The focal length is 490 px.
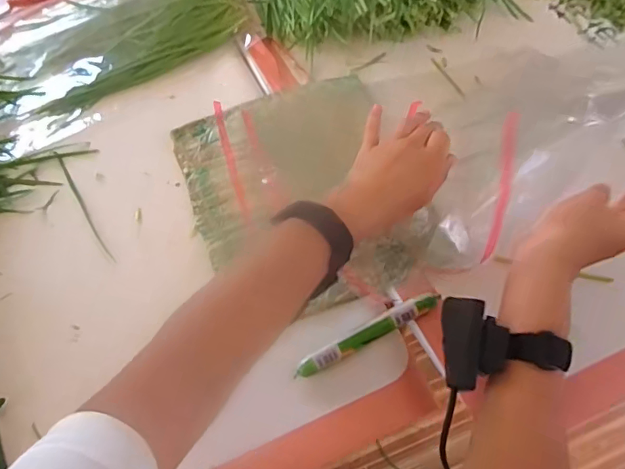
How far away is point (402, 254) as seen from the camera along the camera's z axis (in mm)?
498

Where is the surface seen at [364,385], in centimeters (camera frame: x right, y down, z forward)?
(4.5, 13.5, 43.8)

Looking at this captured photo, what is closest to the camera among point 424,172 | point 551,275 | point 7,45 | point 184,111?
point 551,275

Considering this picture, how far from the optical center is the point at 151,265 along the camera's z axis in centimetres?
49.2

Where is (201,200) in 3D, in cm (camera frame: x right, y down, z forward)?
(-12.2, -3.7, 52.6)

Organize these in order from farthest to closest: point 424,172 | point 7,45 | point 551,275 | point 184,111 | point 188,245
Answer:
1. point 7,45
2. point 184,111
3. point 188,245
4. point 424,172
5. point 551,275

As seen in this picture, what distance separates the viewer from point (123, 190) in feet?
1.758

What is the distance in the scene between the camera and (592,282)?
0.502 m

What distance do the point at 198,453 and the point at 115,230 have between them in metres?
0.249

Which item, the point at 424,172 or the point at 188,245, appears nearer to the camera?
the point at 424,172

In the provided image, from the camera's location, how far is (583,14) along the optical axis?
70.2 centimetres

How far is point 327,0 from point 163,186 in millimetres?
331

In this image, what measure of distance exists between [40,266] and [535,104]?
1.919ft

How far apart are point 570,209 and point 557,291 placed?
0.220 ft

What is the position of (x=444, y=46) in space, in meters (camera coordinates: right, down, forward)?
(0.175, -0.250, 0.663)

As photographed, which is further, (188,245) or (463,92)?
(463,92)

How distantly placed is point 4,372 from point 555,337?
18.67 inches

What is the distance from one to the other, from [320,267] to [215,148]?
273 mm

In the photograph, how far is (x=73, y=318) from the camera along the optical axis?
461mm

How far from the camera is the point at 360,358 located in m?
0.445

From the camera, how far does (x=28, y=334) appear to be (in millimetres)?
450

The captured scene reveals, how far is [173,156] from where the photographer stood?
0.554 m
